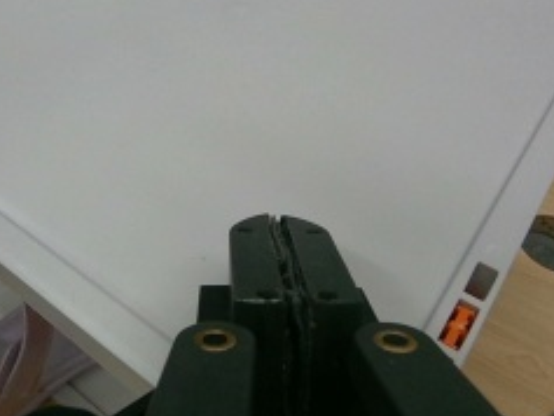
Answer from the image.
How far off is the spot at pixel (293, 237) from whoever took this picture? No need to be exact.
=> ~0.09 m.
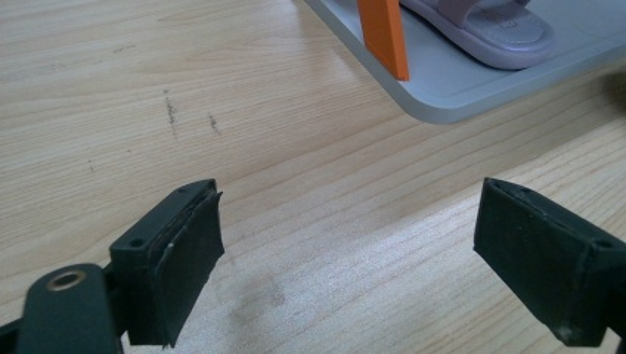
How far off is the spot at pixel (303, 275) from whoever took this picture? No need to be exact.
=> ~0.13 m.
